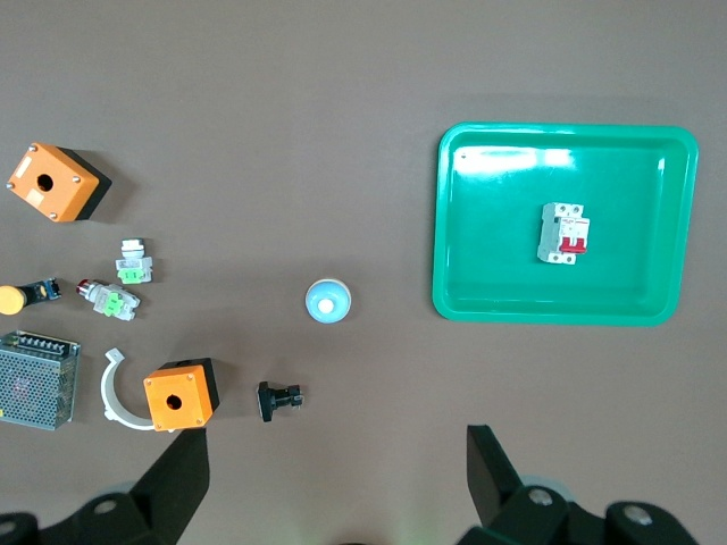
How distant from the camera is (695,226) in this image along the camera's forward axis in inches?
23.69

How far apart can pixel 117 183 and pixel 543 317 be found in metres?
0.62

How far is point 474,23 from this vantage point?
0.57m

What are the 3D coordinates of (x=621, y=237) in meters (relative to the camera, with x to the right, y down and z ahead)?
(0.356, -0.051, 0.608)

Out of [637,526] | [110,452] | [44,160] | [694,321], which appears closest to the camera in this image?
[637,526]

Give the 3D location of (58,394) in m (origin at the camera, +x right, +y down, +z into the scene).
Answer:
(-0.451, 0.177, 0.639)

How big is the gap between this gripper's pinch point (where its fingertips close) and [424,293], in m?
0.48

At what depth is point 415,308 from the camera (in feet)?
2.08

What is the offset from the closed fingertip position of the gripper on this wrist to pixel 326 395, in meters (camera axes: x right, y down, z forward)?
(-0.049, 0.123, 0.497)

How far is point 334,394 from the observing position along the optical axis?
25.99 inches

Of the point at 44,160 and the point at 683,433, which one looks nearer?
the point at 44,160

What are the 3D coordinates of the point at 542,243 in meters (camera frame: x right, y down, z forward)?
(0.239, -0.042, 0.594)

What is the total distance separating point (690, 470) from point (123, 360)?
875mm

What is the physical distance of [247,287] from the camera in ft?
2.09

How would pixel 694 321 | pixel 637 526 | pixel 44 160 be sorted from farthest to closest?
pixel 694 321 → pixel 44 160 → pixel 637 526

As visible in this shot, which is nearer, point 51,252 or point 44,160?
point 44,160

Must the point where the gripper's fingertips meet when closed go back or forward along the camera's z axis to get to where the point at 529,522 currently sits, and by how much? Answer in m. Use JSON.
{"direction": "back", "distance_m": 0.069}

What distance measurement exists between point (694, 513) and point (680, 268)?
395mm

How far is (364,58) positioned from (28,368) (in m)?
0.65

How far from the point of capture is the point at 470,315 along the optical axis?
0.60 meters

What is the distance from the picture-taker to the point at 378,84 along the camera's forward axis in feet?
1.93

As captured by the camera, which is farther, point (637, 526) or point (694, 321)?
point (694, 321)

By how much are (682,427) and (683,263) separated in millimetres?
256

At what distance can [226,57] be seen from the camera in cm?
58.7

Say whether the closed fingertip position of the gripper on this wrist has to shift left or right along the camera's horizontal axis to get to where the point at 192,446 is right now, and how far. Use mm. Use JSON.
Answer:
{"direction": "left", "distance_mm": 43}

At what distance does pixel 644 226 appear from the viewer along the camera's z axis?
604 millimetres

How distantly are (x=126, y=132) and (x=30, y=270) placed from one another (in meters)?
0.26
